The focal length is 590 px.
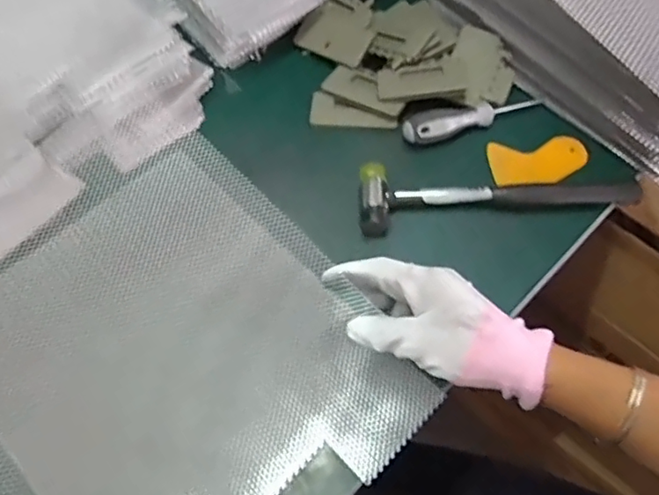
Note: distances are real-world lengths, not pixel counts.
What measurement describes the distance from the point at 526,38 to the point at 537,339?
31.7 centimetres

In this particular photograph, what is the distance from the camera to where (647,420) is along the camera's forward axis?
364mm

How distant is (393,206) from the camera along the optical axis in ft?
1.681

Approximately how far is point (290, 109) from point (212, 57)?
107 millimetres

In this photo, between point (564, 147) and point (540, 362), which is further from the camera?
point (564, 147)

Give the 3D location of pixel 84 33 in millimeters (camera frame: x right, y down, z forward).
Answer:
(-231, -203, 566)

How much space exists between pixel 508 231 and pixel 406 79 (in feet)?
0.585

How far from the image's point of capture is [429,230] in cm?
52.3

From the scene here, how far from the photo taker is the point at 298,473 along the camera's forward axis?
0.432 metres

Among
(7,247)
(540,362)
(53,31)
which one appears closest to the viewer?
(540,362)

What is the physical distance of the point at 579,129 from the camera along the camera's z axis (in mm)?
557

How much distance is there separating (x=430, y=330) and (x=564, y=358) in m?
0.092

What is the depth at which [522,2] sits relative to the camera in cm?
52.2

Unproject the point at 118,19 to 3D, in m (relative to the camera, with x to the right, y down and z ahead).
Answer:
(-0.201, -0.219, 0.569)

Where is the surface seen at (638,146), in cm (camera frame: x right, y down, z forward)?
(27.4, -8.9, 50.3)

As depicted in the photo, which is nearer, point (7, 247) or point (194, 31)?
point (7, 247)

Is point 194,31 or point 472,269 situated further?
point 194,31

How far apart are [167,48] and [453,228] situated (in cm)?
30.5

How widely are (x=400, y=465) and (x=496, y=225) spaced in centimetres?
28.0

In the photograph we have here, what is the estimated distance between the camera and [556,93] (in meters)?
0.554

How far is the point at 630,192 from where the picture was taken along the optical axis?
485 mm

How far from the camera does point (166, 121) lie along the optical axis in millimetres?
564

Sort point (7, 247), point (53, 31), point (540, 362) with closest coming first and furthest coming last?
1. point (540, 362)
2. point (7, 247)
3. point (53, 31)
